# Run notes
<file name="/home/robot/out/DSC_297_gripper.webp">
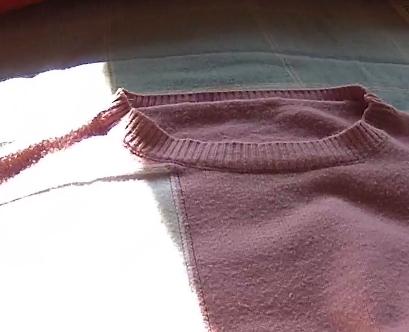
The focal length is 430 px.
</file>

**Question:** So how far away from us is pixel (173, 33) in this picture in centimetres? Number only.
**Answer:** 41.7

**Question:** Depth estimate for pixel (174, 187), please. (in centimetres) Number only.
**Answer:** 27.4

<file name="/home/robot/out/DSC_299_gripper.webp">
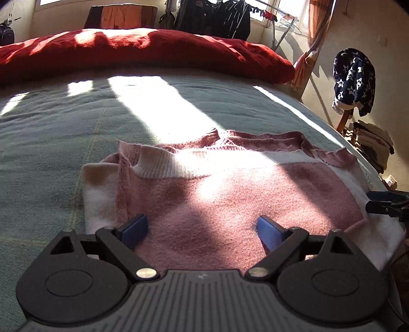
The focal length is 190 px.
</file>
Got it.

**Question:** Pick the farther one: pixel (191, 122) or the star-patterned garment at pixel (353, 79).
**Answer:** star-patterned garment at pixel (353, 79)

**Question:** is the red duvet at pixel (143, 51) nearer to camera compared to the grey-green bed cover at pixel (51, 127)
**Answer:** No

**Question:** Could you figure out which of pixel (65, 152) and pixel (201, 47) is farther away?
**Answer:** pixel (201, 47)

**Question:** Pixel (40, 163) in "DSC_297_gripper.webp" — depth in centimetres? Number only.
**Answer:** 29.0

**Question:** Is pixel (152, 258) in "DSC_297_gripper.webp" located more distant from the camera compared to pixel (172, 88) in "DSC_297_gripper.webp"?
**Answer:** No

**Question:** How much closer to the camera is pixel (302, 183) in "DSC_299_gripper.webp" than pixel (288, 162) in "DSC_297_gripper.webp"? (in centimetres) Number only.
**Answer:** 7.3

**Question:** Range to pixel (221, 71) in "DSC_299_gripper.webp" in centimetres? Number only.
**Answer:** 69.6

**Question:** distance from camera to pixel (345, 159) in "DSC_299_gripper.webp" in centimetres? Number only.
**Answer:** 32.2

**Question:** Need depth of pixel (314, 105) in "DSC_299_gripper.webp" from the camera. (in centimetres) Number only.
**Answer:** 156.8

